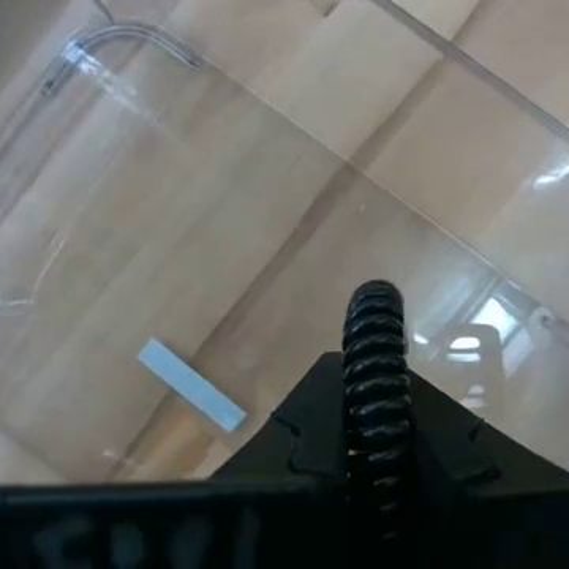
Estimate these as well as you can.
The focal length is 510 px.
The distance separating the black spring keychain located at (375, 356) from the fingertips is 3 centimetres.
